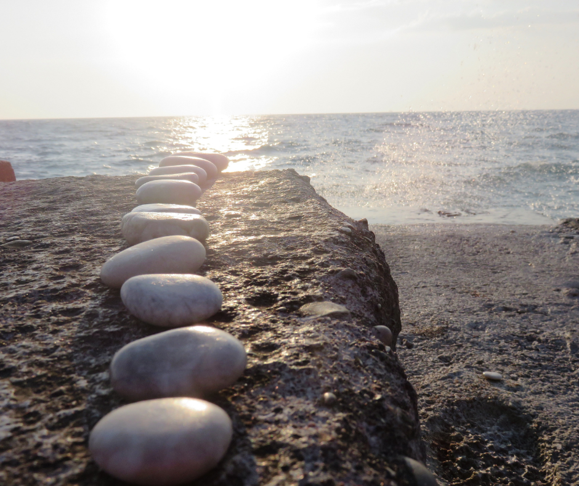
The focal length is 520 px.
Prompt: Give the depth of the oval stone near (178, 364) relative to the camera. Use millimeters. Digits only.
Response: 231

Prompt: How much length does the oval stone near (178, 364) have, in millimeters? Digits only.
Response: 60

